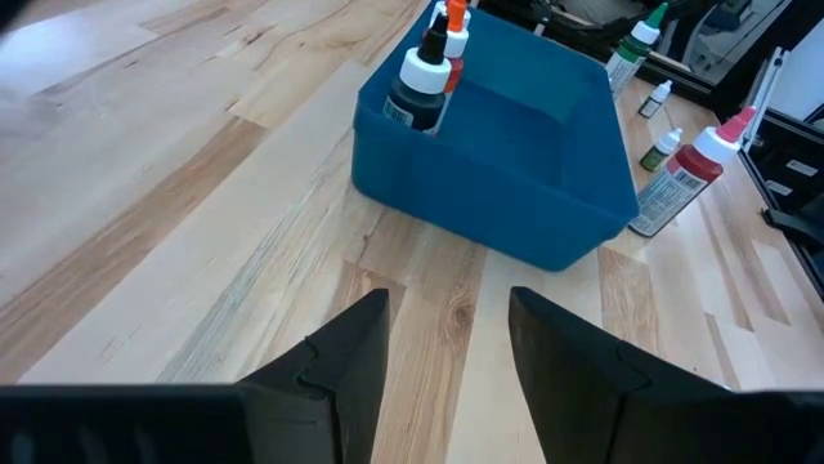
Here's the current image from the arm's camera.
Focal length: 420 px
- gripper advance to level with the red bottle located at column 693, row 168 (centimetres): 21.7
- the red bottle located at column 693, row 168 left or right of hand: right
